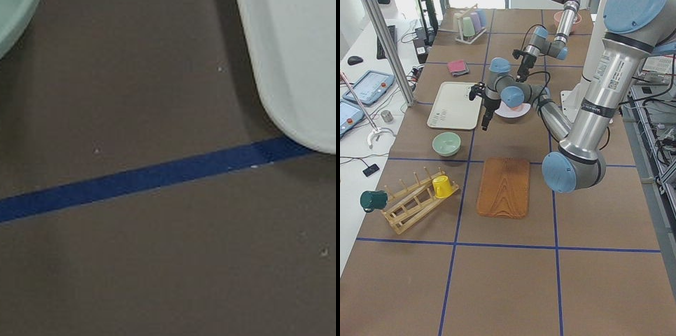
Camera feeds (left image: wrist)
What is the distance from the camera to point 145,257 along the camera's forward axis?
282mm

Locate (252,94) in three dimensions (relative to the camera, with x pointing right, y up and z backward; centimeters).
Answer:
(3.7, 3.2, -29.2)

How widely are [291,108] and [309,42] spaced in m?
0.032

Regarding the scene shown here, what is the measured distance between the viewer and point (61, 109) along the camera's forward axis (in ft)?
0.952

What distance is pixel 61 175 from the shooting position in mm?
286

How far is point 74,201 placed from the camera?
285mm

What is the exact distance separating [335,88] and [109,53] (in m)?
0.099

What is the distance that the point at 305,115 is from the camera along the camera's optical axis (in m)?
0.287

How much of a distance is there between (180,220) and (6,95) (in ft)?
0.313

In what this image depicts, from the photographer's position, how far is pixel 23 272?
11.03 inches

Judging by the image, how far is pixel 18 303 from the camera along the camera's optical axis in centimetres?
27.8

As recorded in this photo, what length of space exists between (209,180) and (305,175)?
0.133 ft

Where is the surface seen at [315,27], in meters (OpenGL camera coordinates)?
(0.064, 0.062, -0.295)

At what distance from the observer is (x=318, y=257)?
0.931 ft

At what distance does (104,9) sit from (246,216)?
0.367 ft

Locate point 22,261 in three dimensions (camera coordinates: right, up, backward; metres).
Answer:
(-0.063, -0.040, -0.281)

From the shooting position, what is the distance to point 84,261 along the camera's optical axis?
281 mm

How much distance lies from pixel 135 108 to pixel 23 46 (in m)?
0.059
